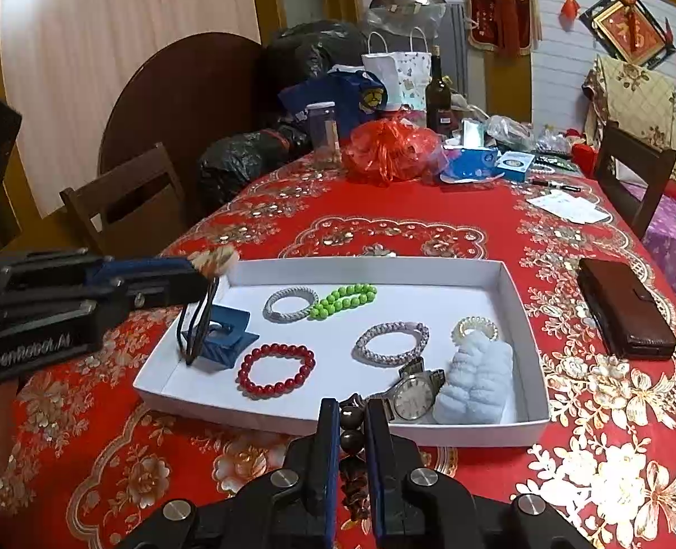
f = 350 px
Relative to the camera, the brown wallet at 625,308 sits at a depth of 28.0 centimetres.
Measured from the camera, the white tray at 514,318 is 29.4 centimetres away.
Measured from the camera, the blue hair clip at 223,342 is 30.4 centimetres away.
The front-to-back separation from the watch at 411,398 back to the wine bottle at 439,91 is 63.6 centimetres.
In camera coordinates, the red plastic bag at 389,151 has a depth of 71.4 centimetres.
